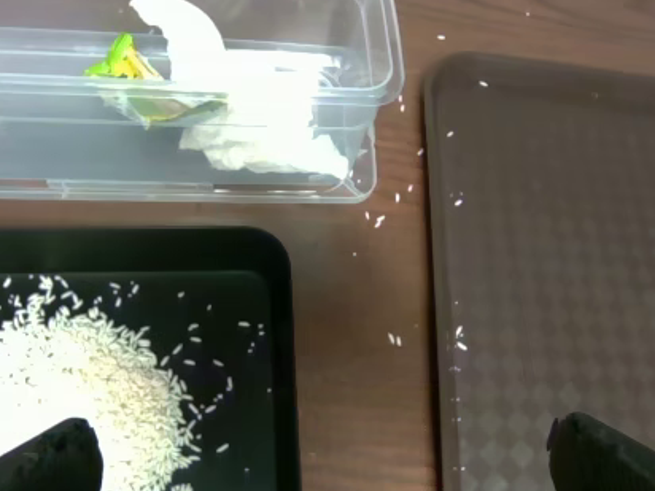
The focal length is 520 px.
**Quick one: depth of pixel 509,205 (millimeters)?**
374 mm

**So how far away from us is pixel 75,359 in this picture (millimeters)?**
286 mm

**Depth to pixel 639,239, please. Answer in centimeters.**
37.7 cm

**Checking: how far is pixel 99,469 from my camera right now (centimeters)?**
9.5 cm

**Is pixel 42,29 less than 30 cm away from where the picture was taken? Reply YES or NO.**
NO

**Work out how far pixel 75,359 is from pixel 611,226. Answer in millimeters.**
370 mm

